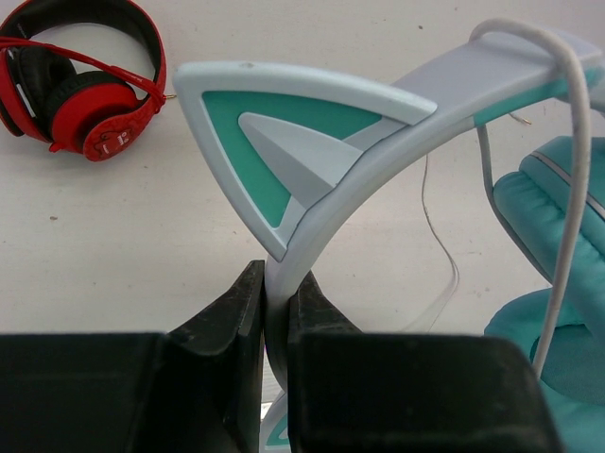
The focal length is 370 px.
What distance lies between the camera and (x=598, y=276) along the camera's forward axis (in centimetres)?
9.5

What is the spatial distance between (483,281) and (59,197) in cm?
52.0

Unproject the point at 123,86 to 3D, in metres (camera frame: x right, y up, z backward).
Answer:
(-0.164, 0.137, -0.351)

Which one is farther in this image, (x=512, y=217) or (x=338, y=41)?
(x=338, y=41)

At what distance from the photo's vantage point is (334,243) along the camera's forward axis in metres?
0.45

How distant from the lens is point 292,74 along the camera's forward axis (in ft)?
0.23

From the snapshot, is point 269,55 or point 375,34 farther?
point 375,34

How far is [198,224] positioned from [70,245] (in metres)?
0.13

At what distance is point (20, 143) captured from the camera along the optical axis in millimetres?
384

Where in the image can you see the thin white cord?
(578,170)

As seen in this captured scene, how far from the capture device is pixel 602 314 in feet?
0.31

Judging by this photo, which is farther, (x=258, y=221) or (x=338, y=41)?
(x=338, y=41)

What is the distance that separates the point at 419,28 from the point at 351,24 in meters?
0.10

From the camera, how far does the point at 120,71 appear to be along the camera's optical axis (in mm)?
354

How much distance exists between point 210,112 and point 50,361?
0.06m

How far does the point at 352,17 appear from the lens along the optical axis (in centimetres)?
50.0

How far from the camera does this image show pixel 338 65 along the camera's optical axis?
486 millimetres

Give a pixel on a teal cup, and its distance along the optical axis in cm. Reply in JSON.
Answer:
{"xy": [558, 237], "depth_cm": 10.0}

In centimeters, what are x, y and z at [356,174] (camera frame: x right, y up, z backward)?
(1.4, 1.2, -8.3)
